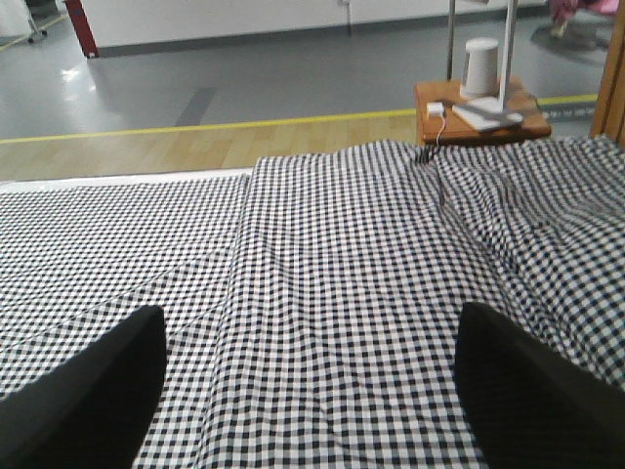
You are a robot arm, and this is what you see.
**Depth to the white cylinder at column 479, row 67, please. In meters, please.**
1.72 m

**The surface at column 236, row 410 is how far from the camera in meters?**
0.73 m

**In terms of distance to the camera, which is greater: the surface at column 292, row 168 or the surface at column 130, row 274?**
The surface at column 292, row 168

**How far away does the surface at column 422, row 113 sit from the point where this was shot in meters?**
1.74 m

